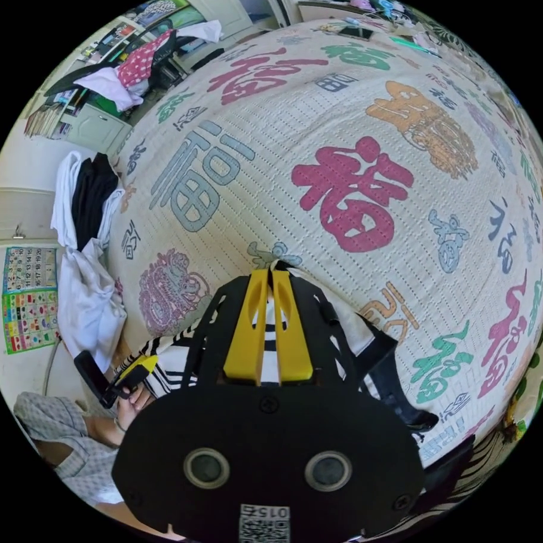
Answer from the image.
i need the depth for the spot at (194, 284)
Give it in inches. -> 6.8 inches
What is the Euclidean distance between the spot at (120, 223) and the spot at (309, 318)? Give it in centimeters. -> 32.9 centimeters
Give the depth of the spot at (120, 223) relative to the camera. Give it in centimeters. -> 21.4 centimeters
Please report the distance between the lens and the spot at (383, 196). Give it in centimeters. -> 12.4 centimeters
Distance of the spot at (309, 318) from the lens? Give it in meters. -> 0.080 meters
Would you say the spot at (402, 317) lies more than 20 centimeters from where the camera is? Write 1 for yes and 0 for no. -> 0
